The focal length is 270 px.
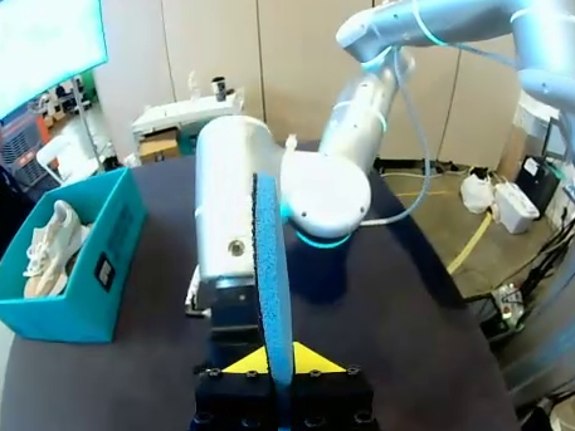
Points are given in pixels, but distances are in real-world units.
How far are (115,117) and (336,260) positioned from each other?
8.140 ft

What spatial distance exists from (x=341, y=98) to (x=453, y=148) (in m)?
2.329

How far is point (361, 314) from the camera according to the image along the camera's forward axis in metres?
0.399

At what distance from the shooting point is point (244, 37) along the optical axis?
5.273ft

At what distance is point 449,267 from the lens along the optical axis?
55.31 inches

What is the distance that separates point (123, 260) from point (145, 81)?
2012 millimetres

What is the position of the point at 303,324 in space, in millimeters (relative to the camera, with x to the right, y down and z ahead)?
(26, 170, 389)

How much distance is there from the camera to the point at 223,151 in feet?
0.920

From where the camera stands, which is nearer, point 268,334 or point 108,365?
point 268,334

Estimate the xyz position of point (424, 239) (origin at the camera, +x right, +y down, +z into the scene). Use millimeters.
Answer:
(301, 47, 529)

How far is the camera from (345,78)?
5.833 feet

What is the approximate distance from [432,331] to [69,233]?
0.784 metres

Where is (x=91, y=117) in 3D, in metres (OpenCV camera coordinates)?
(-3.908, -2.100, 4.027)

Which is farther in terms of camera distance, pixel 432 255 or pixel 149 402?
pixel 432 255

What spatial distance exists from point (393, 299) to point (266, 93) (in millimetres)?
1856

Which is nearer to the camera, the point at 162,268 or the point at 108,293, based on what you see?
the point at 108,293

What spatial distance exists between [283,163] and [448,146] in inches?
97.59

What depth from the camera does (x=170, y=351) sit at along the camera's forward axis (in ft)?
1.147

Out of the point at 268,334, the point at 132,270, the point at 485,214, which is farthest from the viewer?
the point at 485,214

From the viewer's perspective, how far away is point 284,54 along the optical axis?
168.4 cm

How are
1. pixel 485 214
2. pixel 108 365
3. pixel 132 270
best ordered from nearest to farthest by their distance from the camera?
pixel 108 365, pixel 132 270, pixel 485 214

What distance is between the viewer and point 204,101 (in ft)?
5.568

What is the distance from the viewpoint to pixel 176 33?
5.147ft
